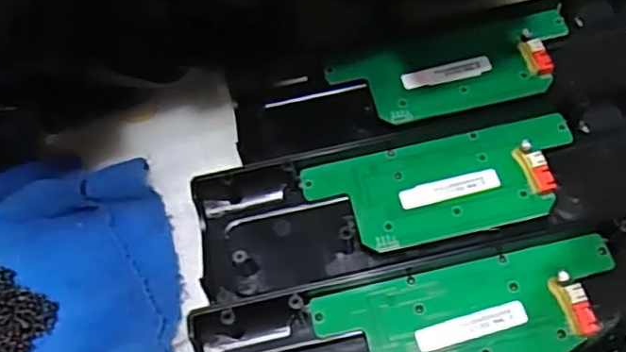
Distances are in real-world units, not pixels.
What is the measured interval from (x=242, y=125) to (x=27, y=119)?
106mm

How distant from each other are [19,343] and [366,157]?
18.7cm

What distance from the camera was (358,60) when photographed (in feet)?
1.190

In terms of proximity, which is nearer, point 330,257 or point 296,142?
point 330,257

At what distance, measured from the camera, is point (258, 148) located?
342 mm

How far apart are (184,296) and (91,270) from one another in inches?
1.84

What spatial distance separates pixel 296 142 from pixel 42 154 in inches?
5.23

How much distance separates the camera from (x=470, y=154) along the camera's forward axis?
327mm

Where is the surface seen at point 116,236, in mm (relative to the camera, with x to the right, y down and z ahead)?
(-98, 30, 324)

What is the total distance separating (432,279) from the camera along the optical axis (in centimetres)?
29.8

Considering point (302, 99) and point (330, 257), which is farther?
point (302, 99)

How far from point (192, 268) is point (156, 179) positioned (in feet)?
0.176

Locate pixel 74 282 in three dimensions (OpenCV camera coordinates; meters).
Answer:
(-0.114, 0.051, 0.313)

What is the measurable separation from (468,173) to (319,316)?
10.3 cm

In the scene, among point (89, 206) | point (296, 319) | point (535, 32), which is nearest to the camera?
point (296, 319)

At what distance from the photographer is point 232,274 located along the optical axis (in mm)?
312

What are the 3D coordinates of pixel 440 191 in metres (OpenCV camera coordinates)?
(0.063, 0.007, 0.316)

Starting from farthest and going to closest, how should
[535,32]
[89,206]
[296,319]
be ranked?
[535,32], [89,206], [296,319]

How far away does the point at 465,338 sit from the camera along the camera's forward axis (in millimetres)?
281

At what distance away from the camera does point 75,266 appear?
31.7 centimetres

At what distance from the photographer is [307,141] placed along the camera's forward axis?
1.130ft

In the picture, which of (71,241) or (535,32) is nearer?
(71,241)

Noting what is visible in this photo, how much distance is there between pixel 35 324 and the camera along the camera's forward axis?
30.7cm
